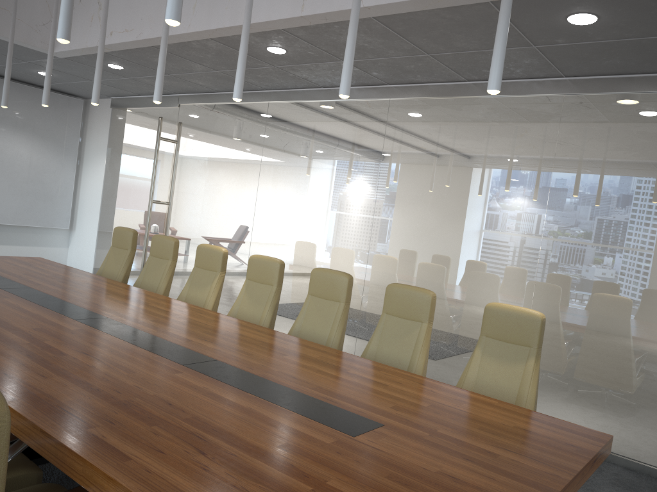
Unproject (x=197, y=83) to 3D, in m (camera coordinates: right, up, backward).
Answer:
(-1.86, 2.32, -8.12)

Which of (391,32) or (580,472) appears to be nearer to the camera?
(580,472)

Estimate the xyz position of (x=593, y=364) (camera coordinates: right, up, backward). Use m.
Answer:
(2.45, -1.10, -5.26)

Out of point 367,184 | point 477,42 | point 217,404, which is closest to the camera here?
point 217,404

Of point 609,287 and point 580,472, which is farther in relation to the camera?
point 609,287

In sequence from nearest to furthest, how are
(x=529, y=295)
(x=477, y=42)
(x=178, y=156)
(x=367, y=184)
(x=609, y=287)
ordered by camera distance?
1. (x=477, y=42)
2. (x=609, y=287)
3. (x=529, y=295)
4. (x=367, y=184)
5. (x=178, y=156)

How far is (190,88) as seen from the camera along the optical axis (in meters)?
8.52

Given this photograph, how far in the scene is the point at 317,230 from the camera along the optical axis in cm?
732

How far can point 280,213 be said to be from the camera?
7740mm

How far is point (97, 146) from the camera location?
35.1 feet

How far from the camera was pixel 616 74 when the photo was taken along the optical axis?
5.20 meters

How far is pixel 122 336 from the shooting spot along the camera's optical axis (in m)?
3.74

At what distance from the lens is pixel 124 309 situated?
15.0 feet

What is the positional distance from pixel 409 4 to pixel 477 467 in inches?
129

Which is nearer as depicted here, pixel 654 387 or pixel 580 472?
pixel 580 472

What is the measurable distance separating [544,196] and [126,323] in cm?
402

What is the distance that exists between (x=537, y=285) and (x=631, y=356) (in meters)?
1.02

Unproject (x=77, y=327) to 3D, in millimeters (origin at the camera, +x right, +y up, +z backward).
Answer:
(-1686, -545, -3820)

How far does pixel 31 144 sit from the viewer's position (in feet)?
33.3

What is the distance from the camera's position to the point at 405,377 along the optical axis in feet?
12.0

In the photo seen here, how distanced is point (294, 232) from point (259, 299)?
2.29 meters

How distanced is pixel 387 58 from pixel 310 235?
259 cm

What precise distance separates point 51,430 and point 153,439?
15.2 inches
